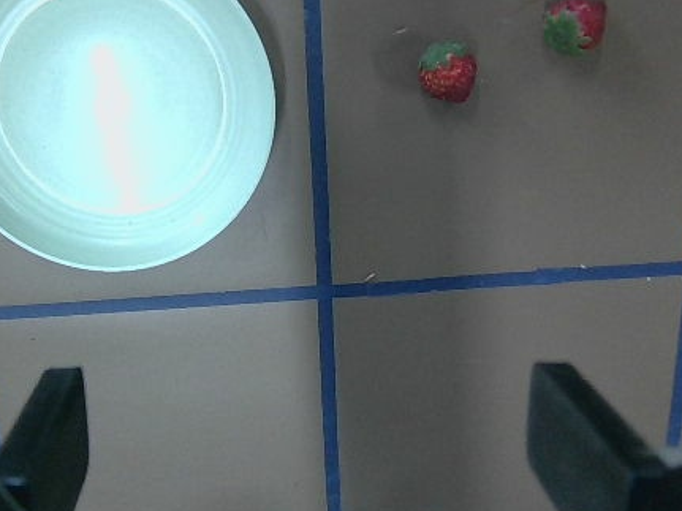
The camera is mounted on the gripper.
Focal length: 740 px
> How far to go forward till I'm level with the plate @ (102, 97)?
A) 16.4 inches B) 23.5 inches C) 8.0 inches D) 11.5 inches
D
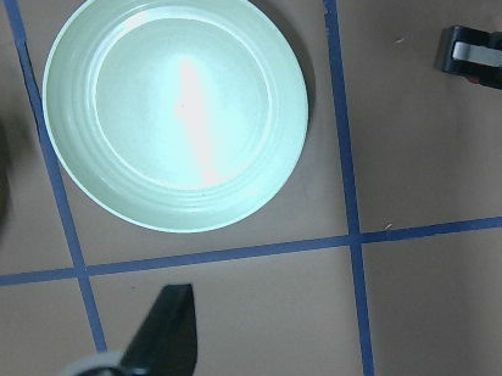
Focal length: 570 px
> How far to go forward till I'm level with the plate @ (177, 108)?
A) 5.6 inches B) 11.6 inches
B
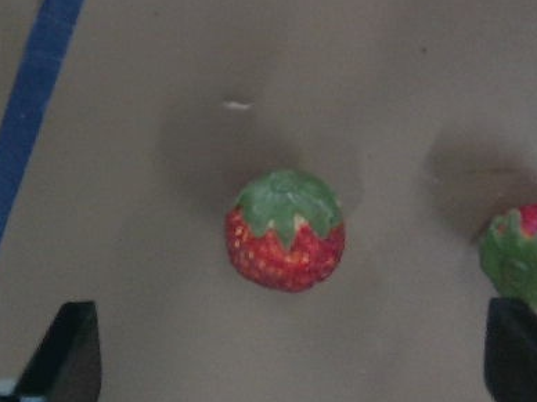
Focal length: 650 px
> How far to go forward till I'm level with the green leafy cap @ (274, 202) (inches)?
0.3 inches
